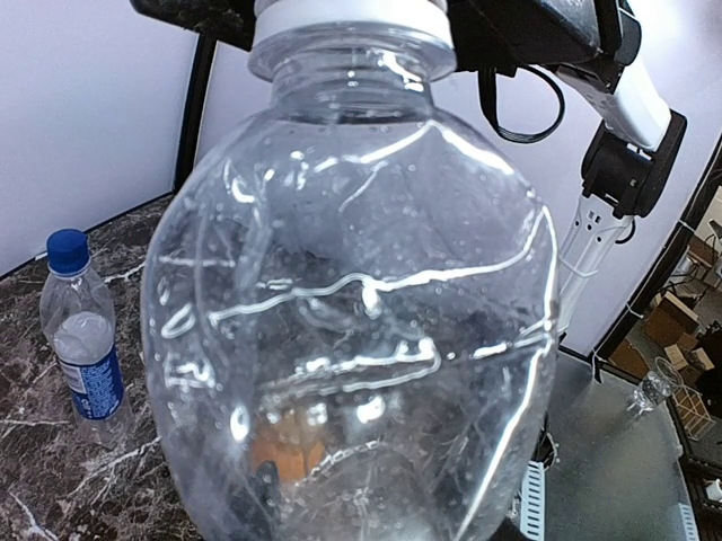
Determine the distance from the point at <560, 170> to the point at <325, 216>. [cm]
Roughly 67.8 centimetres in a straight line.
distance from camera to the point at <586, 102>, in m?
It's about 0.531 metres away.
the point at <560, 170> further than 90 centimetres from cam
No
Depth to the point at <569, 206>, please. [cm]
62.2 centimetres from the camera.
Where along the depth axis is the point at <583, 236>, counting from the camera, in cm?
It's roughly 39.3 centimetres from the lens.
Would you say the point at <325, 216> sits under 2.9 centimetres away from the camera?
No
